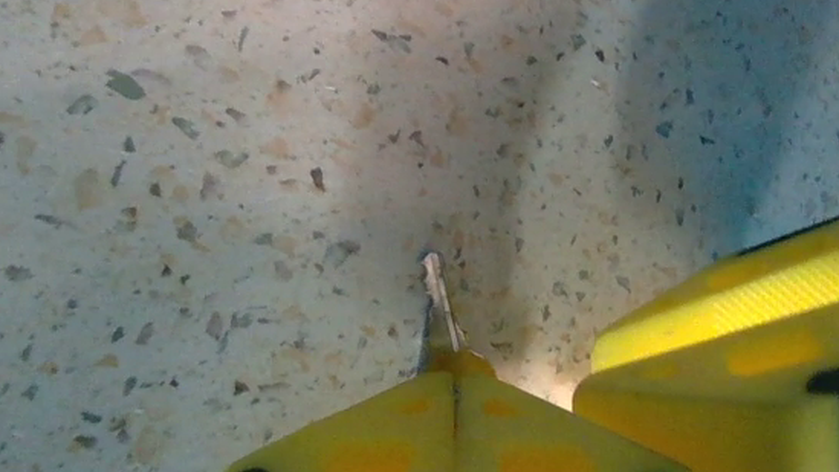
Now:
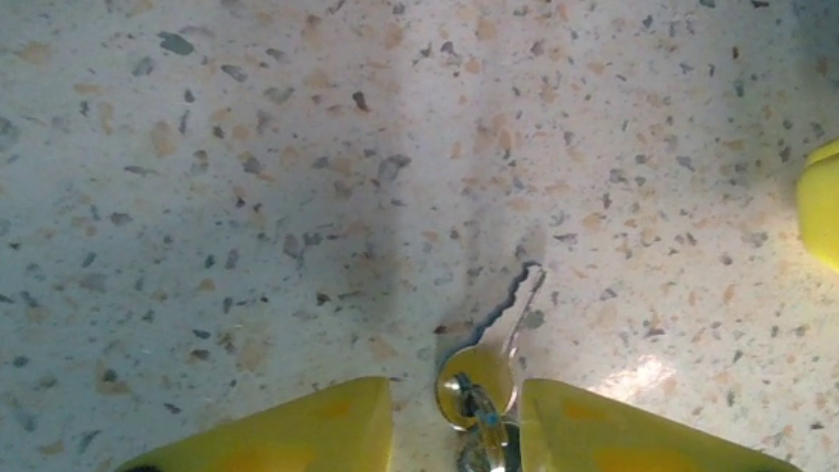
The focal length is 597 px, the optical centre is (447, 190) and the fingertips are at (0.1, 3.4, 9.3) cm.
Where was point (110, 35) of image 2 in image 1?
[49, 63]
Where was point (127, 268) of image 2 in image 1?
[14, 332]
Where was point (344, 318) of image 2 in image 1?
[260, 412]
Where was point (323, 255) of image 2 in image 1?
[249, 340]
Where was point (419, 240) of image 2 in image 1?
[355, 333]
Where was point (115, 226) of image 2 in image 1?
[9, 282]
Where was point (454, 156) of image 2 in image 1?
[405, 249]
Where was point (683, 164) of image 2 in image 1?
[621, 284]
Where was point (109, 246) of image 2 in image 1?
out of view
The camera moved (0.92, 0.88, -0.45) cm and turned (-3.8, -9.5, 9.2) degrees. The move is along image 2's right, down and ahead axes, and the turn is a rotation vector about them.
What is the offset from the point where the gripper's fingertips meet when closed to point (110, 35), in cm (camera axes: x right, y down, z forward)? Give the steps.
In image 1: (49, 63)
Lens distortion: small
Without the rotation = (49, 63) rotated by (3.8, 9.5, -9.2) degrees = (158, 88)
Disparity in y = 88 - 35 = 53 px
Pixels from centre = 88 - 190 = -102 px
Depth = (focal length * move down - pixels from centre * move ahead) / disparity = (597 * 0.88 - (-102) * (-0.45)) / 53 = (525.36 - 45.9) / 53 = 479.46 / 53 = 9.0 cm
Right of the camera = (x - centre x) * depth / focal length = (110 - 447) * 9.0 / 597 = -5.1 cm
Down from the camera = (y - centre y) * depth / focal length = (35 - 190) * 9.0 / 597 = -2.3 cm
From the fingertips = (right, down, depth) - fingertips = (-5.1, -2.3, 9.0) - (0.1, 3.4, 9.3) = (-5.2, -5.7, -0.3) cm
Is that point where the fingertips would close? no
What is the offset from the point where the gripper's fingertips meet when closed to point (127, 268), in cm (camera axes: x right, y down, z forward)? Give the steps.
In image 1: (14, 332)
Lens distortion: small
Without the rotation = (14, 332) rotated by (3.8, 9.5, -9.2) degrees = (176, 332)
Disparity in y = 332 - 268 = 64 px
Pixels from centre = 332 - 190 = 142 px
Depth = (focal length * move down - pixels from centre * move ahead) / disparity = (597 * 0.88 - 142 * (-0.45)) / 64 = (525.36 - (-63.9)) / 64 = 589.26 / 64 = 9.2 cm
Right of the camera = (x - centre x) * depth / focal length = (127 - 447) * 9.2 / 597 = -4.9 cm
Down from the camera = (y - centre y) * depth / focal length = (268 - 190) * 9.2 / 597 = 1.2 cm
From the fingertips = (right, down, depth) - fingertips = (-4.9, 1.2, 9.2) - (0.1, 3.4, 9.3) = (-5.0, -2.2, -0.1) cm
Is that point where the fingertips would close? no
